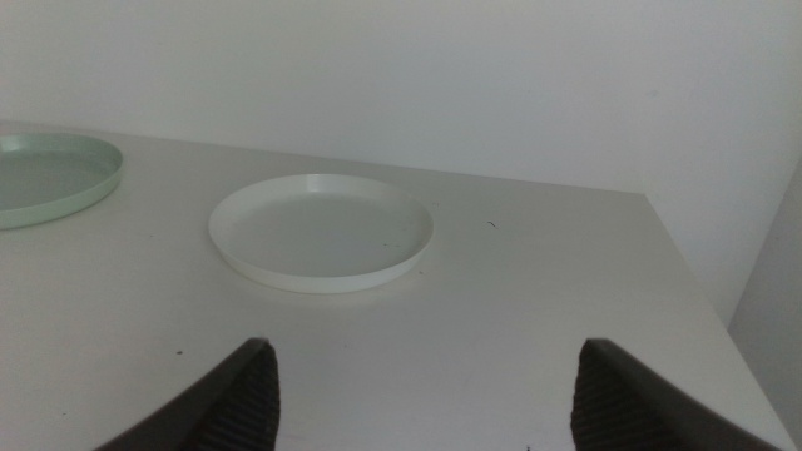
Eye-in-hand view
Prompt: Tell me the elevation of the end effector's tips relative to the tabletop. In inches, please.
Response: 6.6 inches

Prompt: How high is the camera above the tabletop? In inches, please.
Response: 9.8 inches

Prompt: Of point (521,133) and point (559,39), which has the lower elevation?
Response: point (521,133)

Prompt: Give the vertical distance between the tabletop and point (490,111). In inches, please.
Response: 3.0 inches

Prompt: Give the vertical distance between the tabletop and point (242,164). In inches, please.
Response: 0.0 inches

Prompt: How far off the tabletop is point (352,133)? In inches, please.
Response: 1.2 inches

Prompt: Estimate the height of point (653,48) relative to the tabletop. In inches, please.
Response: 6.2 inches

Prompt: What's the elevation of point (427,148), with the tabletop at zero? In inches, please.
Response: 0.9 inches

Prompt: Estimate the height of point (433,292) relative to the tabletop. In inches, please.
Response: 0.0 inches

